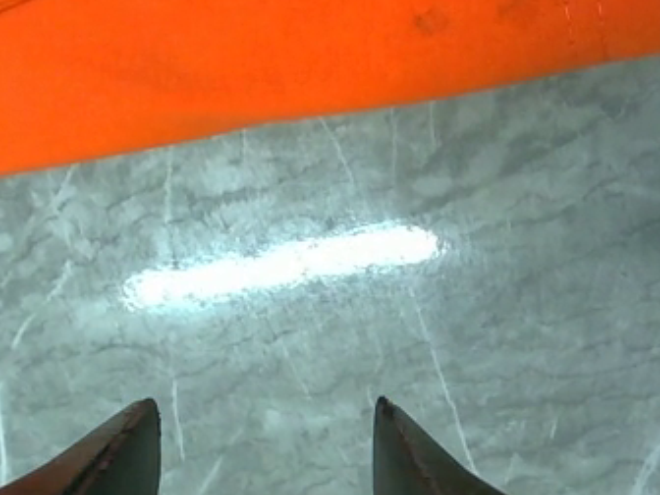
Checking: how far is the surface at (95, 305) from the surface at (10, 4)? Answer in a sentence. The distance of the surface at (95, 305) from the surface at (10, 4) is about 9.1 cm.
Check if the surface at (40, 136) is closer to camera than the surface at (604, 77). no
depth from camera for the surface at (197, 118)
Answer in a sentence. The camera is separated from the surface at (197, 118) by 20.2 cm.
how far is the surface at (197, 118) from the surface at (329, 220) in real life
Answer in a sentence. In the real scene, the surface at (329, 220) and the surface at (197, 118) are separated by 4.4 cm, point to point.
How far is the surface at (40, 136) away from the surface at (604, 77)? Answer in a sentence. Taking depth into account, the surface at (40, 136) and the surface at (604, 77) are 15.1 cm apart.
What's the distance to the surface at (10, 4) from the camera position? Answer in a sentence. The distance between the camera and the surface at (10, 4) comes out to 20.6 cm.
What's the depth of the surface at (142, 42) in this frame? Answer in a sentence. In this image, the depth of the surface at (142, 42) is roughly 20.1 cm.
